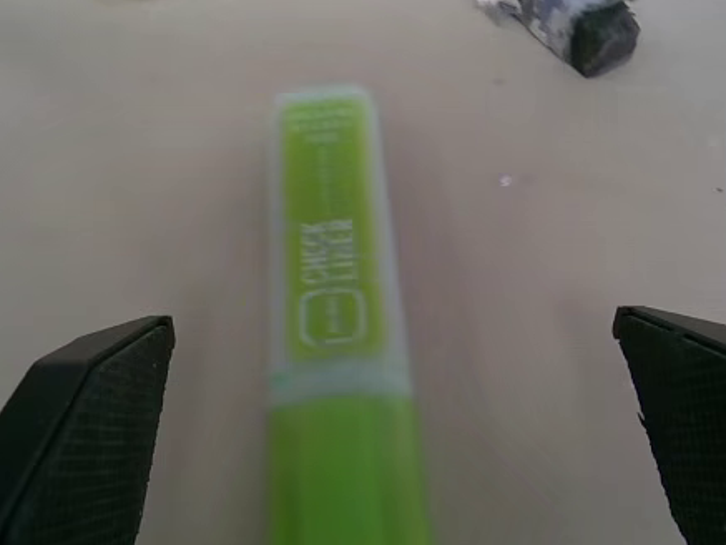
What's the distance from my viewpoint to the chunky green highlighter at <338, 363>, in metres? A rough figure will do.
It's about 0.10 metres away.
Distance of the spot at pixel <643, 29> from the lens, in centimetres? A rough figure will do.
I'd say 16 centimetres.
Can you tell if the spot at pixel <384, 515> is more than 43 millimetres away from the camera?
Yes.
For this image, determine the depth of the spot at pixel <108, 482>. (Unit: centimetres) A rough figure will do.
About 7 centimetres.
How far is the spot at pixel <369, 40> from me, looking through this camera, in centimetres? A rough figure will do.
That's 16 centimetres.
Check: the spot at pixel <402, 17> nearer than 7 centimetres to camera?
No.
